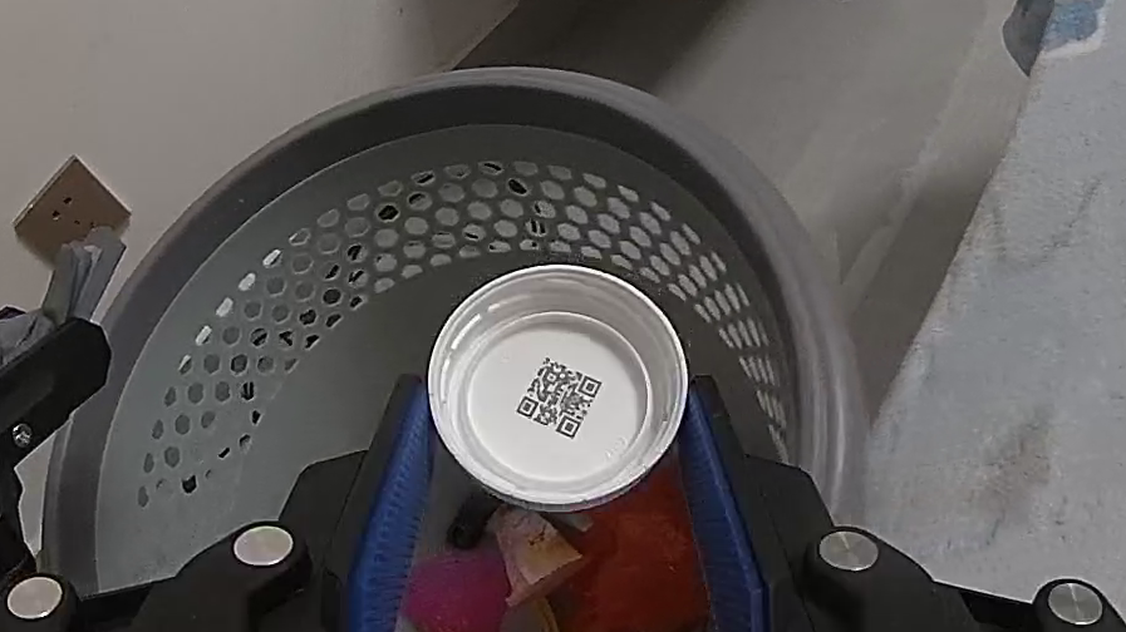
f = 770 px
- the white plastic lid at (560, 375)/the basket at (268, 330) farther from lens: The basket.
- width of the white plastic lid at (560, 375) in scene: 4.1 cm.
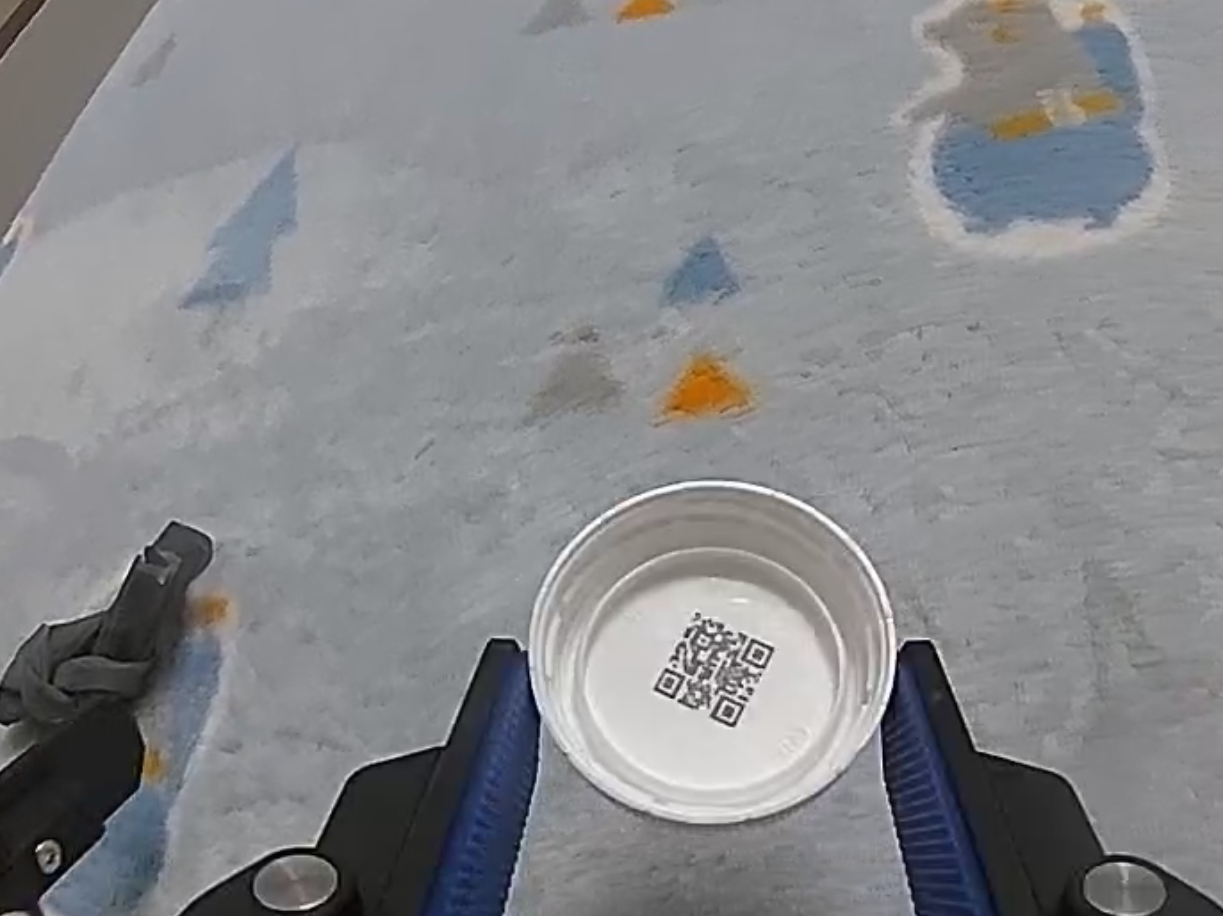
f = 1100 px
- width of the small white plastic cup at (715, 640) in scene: 4.1 cm.
